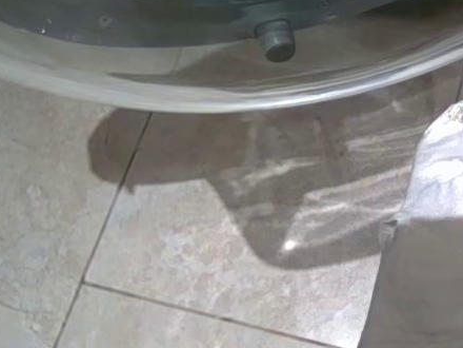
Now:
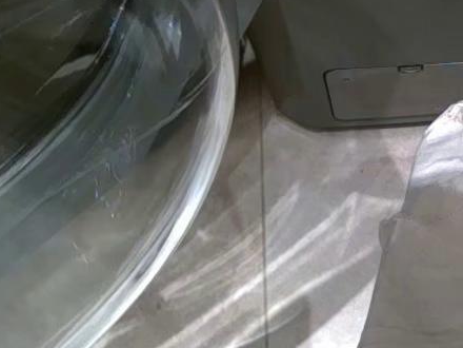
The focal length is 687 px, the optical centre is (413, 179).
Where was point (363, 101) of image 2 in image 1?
out of view
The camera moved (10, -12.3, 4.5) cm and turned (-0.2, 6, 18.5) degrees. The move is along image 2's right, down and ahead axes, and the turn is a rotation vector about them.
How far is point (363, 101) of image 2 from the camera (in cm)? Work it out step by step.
In image 1: out of view, so can't triangulate
Estimated depth ≈ 71.2 cm
